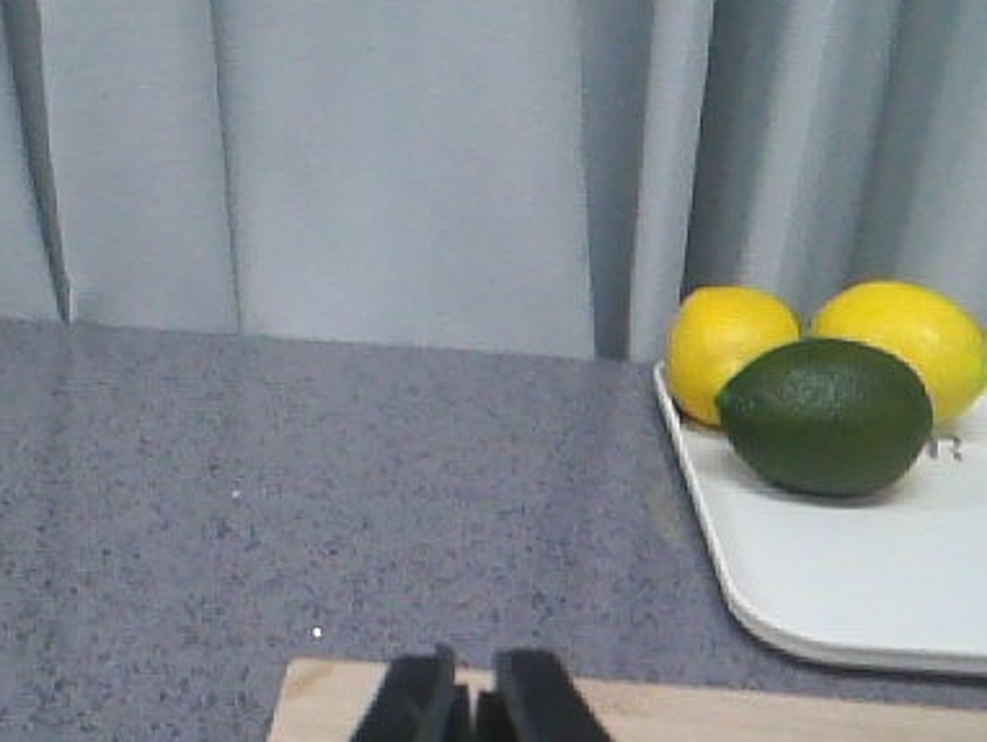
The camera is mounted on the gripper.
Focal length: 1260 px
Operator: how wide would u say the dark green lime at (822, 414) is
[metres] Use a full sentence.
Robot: The span of the dark green lime at (822, 414) from edge to edge is 0.083 m.
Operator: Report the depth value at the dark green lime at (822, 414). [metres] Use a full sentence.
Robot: The dark green lime at (822, 414) appears at a camera distance of 0.509 m.
